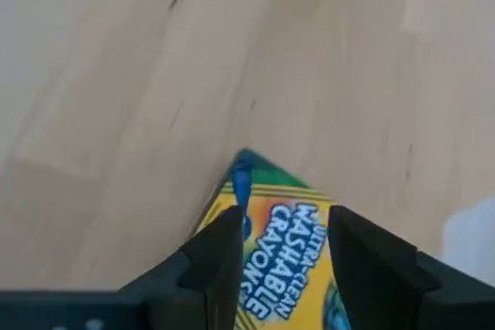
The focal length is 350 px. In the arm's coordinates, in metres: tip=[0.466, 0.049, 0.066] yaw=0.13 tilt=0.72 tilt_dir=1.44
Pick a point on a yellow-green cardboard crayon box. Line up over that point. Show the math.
Yellow-green cardboard crayon box: pixel (282, 259)
Where the gripper would land: (255, 245)
Offset right in the picture ~ 0.011 m
Offset up in the picture ~ -0.006 m
Picture right, in the arm's axes = (cos(yaw), sin(yaw)) = (cos(0.13), sin(0.13)) = (0.992, 0.130)
Picture up, in the arm's axes = (-sin(yaw), cos(yaw)) = (-0.130, 0.992)
Move = offset right * picture right + offset up * picture up = 0.011 * (0.992, 0.130) + (-0.006) * (-0.130, 0.992) = (0.012, -0.005) m
Target = tip + move = (0.466, 0.049) + (0.012, -0.005) = (0.478, 0.044) m
Length of the move = sqrt(0.012**2 + (-0.005)**2) = 0.013 m
Lined up before moving (within 0.02 m)? 0.013 < 0.02, so yes
